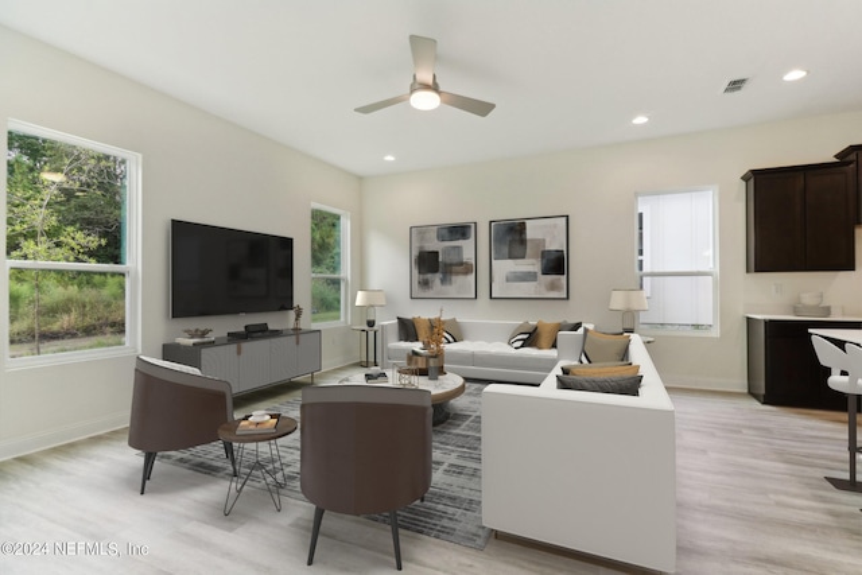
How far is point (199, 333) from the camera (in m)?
4.047
